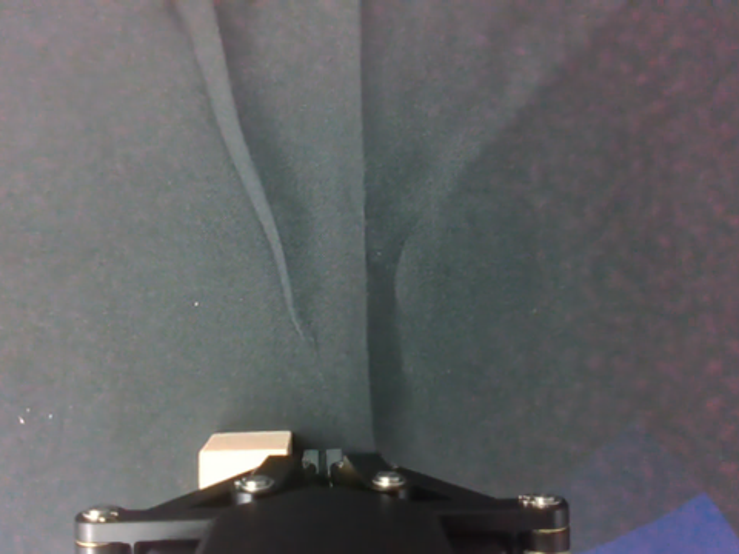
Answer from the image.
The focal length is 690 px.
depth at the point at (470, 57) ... 26.5 cm.
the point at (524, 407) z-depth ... 26.4 cm.
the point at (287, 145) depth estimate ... 26.0 cm.
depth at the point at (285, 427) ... 25.9 cm.
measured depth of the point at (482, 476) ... 26.3 cm.
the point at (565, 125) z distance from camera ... 26.6 cm.
